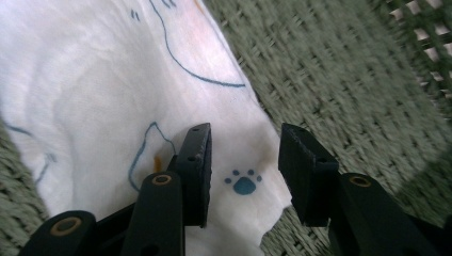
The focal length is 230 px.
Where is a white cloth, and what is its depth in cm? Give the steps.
Location: (122, 74)
Opposite edges: (7, 127), (272, 127)
Size in the image = 272 - 7 = 265 px
True size ≈ 13.8 cm
Distance from the camera = focal length · true size / size in the image = 230 · 13.8 / 265 = 12.0 cm
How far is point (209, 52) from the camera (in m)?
0.124
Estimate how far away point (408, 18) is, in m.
0.122
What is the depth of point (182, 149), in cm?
8.3
